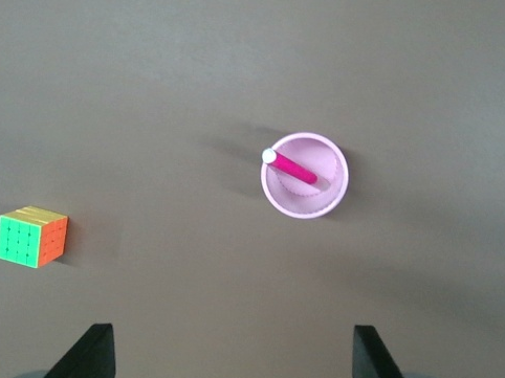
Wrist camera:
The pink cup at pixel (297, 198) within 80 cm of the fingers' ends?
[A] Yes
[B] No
[A] Yes
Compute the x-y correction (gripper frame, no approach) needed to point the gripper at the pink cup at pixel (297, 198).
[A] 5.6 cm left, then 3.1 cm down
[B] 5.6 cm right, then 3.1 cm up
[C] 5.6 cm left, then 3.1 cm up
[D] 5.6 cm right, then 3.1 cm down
[B] 5.6 cm right, then 3.1 cm up
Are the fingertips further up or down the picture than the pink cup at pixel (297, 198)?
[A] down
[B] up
[A] down
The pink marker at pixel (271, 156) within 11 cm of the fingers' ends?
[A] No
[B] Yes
[A] No
